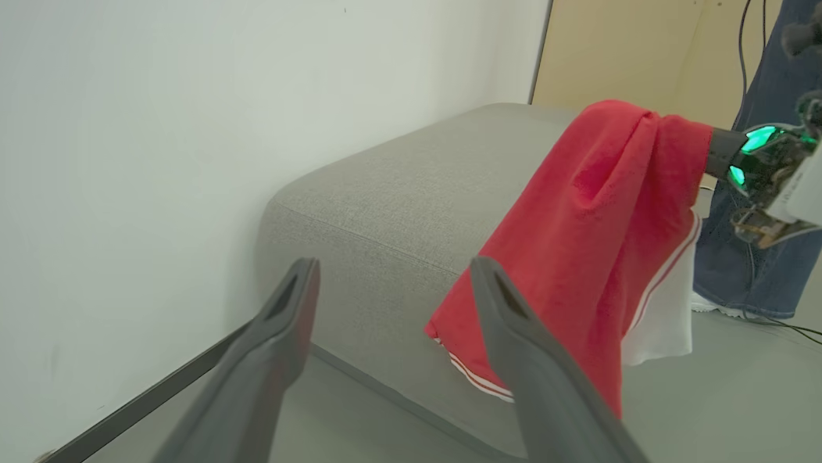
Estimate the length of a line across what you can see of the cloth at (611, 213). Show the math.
Physical size ≈ 14.6 cm
Edges: (553, 148), (687, 298)
Apparent size = √((687 - 553)² + (298 - 148)²) = 201 px
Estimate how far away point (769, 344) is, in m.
0.82
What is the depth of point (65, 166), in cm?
41.6
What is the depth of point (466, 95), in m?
1.26
